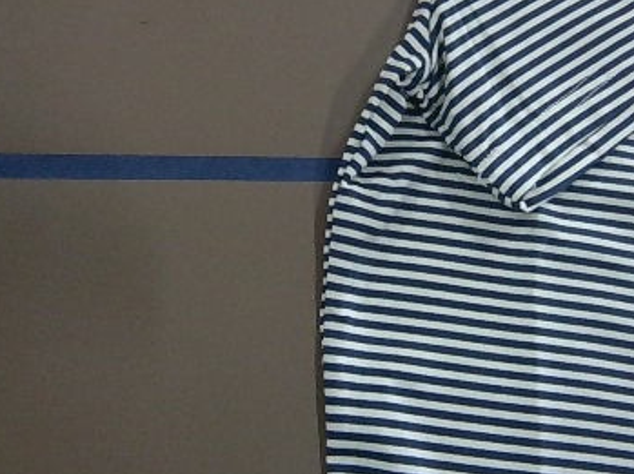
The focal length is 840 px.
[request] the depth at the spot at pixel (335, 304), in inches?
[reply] 13.1 in
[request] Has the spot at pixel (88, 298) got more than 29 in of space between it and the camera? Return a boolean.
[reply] False
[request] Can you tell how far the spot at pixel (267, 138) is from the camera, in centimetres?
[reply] 34.4 cm
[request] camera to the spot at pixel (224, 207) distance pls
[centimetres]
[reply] 33.7 cm
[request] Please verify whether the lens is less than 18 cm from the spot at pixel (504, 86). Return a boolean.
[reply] False
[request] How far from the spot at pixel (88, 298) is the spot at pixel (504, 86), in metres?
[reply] 0.189 m
